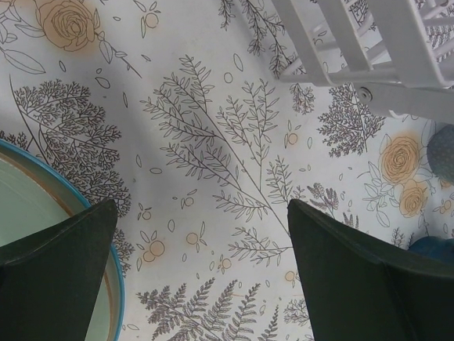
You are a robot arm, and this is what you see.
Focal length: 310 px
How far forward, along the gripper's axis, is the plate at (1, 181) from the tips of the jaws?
0.007 m.
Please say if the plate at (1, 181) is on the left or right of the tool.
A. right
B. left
B.
